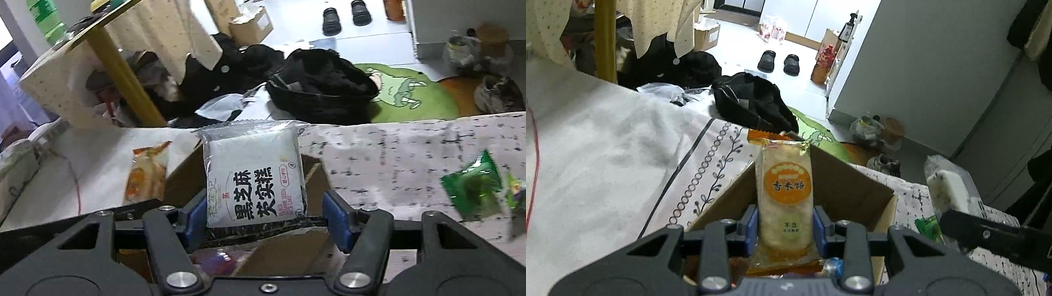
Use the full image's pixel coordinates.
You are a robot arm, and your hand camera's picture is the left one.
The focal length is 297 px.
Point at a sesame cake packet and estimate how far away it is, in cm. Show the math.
Location: (253, 175)
Edge pixels: (207, 177), (302, 168)
Apparent size = sqrt((302 - 207)**2 + (177 - 168)**2) = 95 px
True size ~ 4.1 cm
Distance = focal length * true size / apparent size = 297 * 4.1 / 95 = 12.8 cm
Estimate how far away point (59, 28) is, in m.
0.673
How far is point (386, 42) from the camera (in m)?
1.368
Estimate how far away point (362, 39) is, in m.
1.474
